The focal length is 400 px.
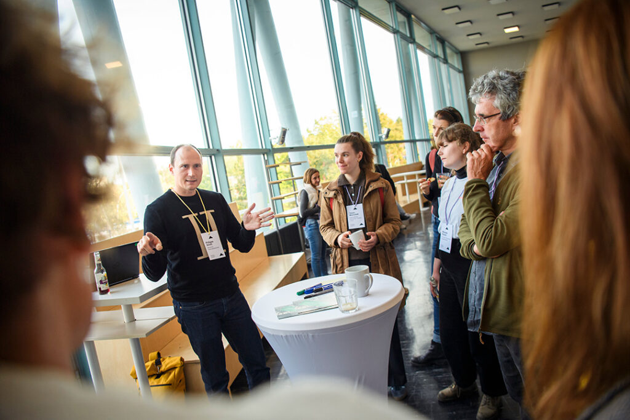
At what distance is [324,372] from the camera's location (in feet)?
6.09

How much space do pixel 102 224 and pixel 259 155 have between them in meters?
5.92

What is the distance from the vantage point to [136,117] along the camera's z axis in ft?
1.66

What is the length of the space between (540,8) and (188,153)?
16809mm

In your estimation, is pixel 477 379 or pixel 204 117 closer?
pixel 477 379

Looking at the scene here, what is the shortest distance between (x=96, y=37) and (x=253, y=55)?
6.16m

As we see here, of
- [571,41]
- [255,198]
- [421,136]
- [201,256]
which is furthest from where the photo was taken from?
[421,136]

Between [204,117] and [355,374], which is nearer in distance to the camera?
[355,374]

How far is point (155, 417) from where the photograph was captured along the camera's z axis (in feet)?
0.92

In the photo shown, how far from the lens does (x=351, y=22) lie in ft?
31.5

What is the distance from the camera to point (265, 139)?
21.0 ft

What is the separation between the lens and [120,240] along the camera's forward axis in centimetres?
306

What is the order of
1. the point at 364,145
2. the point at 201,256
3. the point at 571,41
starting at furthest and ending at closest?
1. the point at 364,145
2. the point at 201,256
3. the point at 571,41

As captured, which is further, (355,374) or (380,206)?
(380,206)

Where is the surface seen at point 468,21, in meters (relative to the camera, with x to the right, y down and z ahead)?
(5.79, -7.10, 14.99)

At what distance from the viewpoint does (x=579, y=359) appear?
1.69 feet

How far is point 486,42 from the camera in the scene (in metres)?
19.0

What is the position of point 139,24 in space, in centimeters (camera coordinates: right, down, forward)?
(-196, -207, 444)

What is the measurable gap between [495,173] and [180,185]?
1760 mm

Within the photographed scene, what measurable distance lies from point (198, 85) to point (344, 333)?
4406 mm

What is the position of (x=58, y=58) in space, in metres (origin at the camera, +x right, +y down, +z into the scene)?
(-0.25, -0.15, 0.39)

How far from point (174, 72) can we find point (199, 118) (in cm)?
63

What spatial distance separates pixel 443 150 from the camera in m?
2.25
